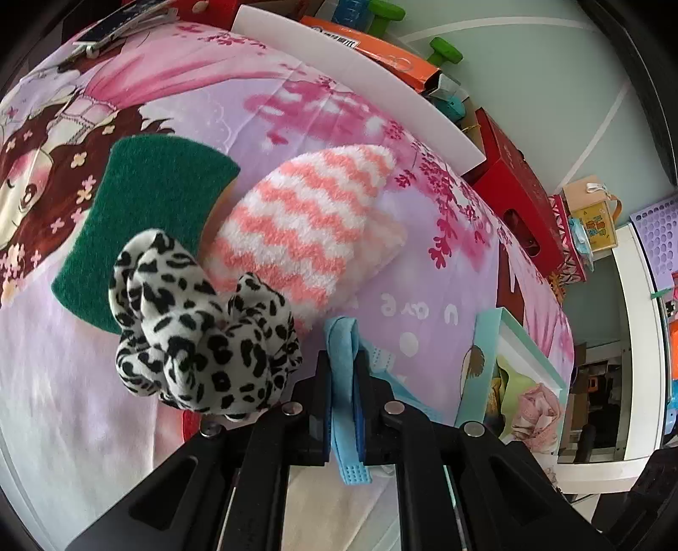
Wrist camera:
the light blue disposable face mask seen at (341, 360) depth value - 104 mm
the dark green scouring sponge seen at (144, 212) depth - 86 mm
the black-and-white leopard-print fabric scrunchie seen at (199, 339) distance from lens - 53 mm
camera range to the point at (114, 321) - 72 mm
